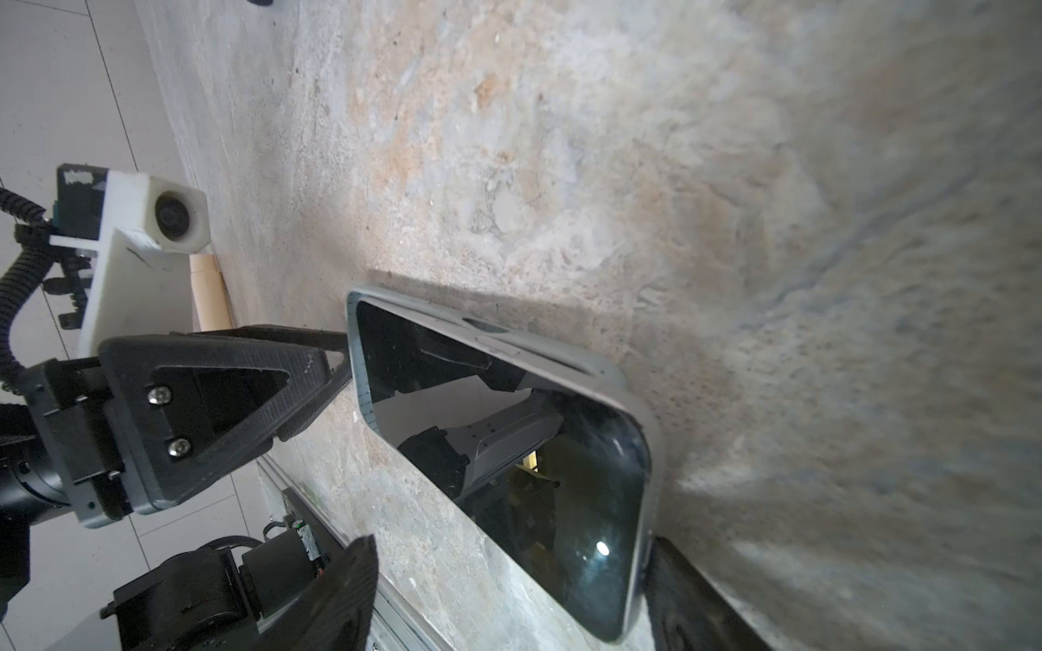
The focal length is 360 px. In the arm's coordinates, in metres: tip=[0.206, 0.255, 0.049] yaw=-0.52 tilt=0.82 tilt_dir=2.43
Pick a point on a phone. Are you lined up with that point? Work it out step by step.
Phone: pixel (508, 451)
Spot straight below the gripper: (554, 513)
Offset right in the picture ≈ -0.019 m
Offset up in the picture ≈ 0.011 m
Picture right, in the arm's axes = (cos(yaw), sin(yaw)) = (cos(-0.52), sin(-0.52)) = (0.868, -0.497)
Picture up, in the arm's axes = (-sin(yaw), cos(yaw)) = (0.497, 0.868)
Move = offset right × picture right + offset up × picture up = -0.019 × (0.868, -0.497) + 0.011 × (0.497, 0.868) = (-0.011, 0.019) m
Goal = tip + move = (0.206, 0.255) + (-0.011, 0.019) = (0.195, 0.274) m
Length of the move = √((-0.011)² + 0.019²) = 0.022 m
Lined up (within 0.02 m)? 0.022 ≥ 0.02, so no
